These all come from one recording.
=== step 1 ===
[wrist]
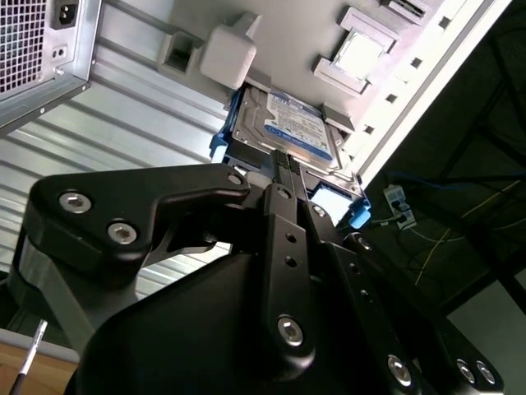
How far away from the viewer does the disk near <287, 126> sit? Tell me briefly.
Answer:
It's about 26.0 cm away.
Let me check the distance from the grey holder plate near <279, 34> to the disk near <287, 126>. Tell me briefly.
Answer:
That's roughly 10.9 cm.
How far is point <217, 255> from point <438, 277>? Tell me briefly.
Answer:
About 152.3 cm, straight-line.
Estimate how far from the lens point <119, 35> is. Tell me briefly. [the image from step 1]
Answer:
Maybe 32.1 cm.
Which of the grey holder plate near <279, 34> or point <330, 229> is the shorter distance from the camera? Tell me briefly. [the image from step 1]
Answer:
Point <330, 229> is nearer the lens.
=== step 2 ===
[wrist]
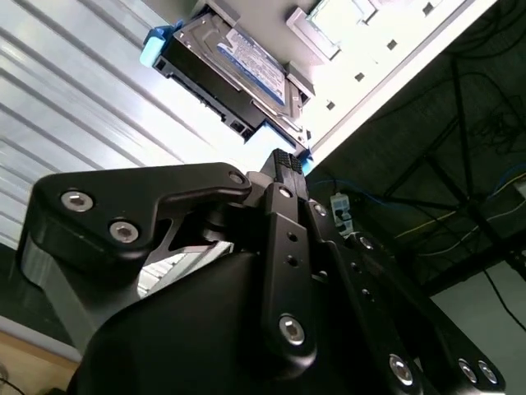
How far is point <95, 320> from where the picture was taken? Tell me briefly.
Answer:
About 6.3 cm.
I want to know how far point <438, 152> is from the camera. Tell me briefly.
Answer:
Roughly 124.4 cm.
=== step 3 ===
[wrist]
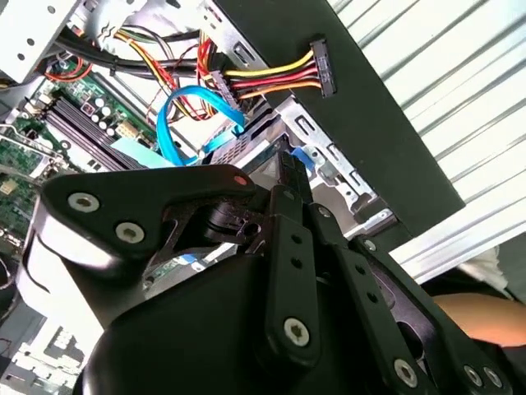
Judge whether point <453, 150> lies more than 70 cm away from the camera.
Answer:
no
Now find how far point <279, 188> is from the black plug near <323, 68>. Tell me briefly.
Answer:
Straight line: 5.6 cm.
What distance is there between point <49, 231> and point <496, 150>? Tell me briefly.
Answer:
43.6 cm
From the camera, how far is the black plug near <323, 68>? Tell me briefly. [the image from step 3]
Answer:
Estimated at 13.7 cm.
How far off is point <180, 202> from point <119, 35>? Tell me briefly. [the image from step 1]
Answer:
Approximately 30.2 cm.
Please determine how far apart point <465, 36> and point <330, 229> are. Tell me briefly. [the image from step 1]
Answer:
approx 30.0 cm
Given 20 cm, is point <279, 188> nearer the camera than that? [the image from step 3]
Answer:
yes
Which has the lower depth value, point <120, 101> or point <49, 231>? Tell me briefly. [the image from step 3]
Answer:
That's point <49, 231>.
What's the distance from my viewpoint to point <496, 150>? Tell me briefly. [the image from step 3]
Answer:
Its depth is about 36.6 cm.
